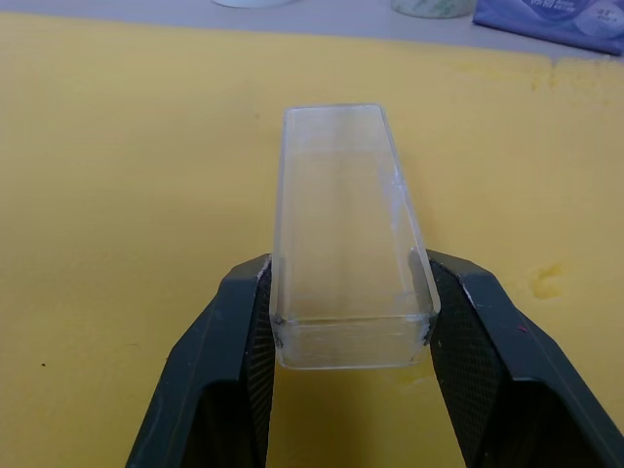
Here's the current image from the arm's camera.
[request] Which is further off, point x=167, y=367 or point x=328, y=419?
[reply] point x=328, y=419
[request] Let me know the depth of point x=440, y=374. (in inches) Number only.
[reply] 3.3
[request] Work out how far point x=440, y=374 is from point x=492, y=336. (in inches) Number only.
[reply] 1.0
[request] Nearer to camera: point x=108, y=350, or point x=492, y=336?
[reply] point x=492, y=336
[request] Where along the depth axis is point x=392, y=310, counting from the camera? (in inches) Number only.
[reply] 3.2
